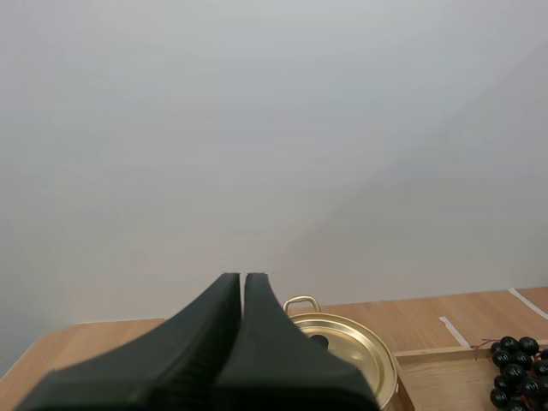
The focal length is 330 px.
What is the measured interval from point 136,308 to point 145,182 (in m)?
0.229

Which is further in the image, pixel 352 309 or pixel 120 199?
pixel 352 309

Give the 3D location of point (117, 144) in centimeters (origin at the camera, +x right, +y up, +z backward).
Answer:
(-23.0, 8.6, -46.9)

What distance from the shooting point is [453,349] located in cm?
44.9

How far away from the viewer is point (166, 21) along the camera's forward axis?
418 millimetres

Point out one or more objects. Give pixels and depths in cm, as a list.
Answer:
- pot (350,343): 40.8 cm

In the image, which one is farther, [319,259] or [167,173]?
[319,259]

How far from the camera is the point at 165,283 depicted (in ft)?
1.824

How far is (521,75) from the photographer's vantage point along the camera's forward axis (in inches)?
18.89

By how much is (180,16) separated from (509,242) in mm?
631

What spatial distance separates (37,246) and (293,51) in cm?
48.5

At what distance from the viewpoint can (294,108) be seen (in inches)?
18.53

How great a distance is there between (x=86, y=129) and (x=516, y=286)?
2.522 feet

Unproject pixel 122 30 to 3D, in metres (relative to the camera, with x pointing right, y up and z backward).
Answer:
(-0.200, 0.221, -0.417)

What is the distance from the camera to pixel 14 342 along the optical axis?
0.570 m

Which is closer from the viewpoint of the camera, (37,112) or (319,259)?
(37,112)

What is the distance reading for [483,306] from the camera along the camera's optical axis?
1.875ft

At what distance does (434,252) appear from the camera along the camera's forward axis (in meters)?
0.574
